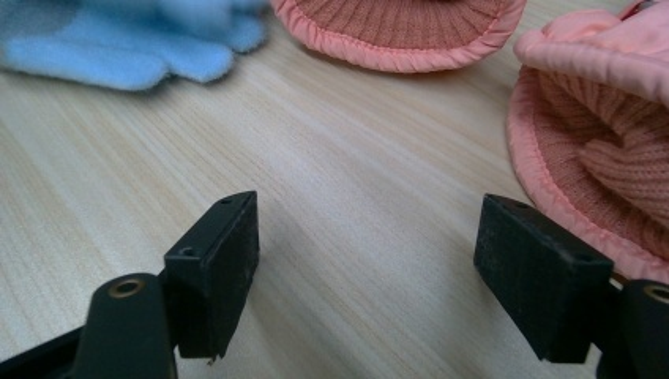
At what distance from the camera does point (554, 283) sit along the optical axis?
6.3 cm

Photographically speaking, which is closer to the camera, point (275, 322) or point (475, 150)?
point (275, 322)

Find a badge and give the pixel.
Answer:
(608, 135)

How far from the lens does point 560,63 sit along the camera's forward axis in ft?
0.30

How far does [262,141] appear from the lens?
0.421 feet

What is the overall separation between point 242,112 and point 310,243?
0.203 feet

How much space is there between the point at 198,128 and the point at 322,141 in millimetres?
49

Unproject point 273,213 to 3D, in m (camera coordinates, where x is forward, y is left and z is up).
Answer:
(0.114, 0.020, -0.008)

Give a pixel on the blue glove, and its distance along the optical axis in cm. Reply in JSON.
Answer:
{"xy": [119, 48], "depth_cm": 14.1}

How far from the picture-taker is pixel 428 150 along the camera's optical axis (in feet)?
0.41

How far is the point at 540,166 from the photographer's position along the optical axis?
0.376 ft

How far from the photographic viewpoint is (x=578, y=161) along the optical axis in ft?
0.35

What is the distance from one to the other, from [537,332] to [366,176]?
69 millimetres

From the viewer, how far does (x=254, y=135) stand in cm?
13.0

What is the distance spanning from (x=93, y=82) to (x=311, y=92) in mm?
87

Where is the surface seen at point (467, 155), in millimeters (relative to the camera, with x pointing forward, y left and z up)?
(125, -49, 13)

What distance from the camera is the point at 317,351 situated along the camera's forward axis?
0.09m

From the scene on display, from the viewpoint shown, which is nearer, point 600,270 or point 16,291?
point 600,270
